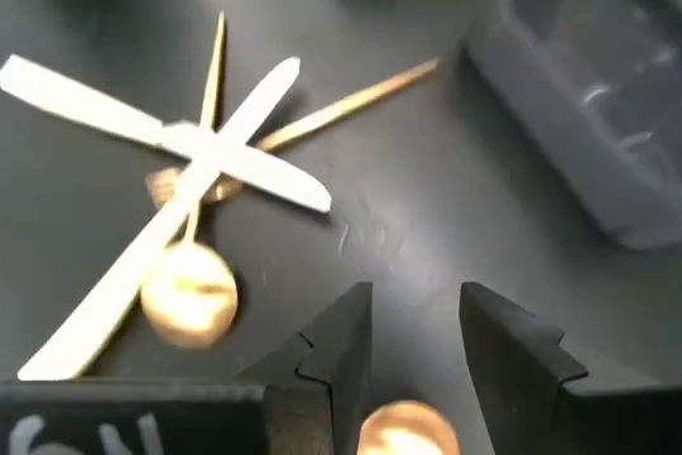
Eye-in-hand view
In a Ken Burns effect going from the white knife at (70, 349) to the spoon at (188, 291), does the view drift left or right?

right

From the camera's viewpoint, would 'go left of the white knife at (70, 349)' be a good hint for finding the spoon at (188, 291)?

no

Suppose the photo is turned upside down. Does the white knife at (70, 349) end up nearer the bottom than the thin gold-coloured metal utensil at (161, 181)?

no

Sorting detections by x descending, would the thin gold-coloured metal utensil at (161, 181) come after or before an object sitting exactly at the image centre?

after

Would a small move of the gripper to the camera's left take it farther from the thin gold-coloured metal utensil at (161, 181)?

no

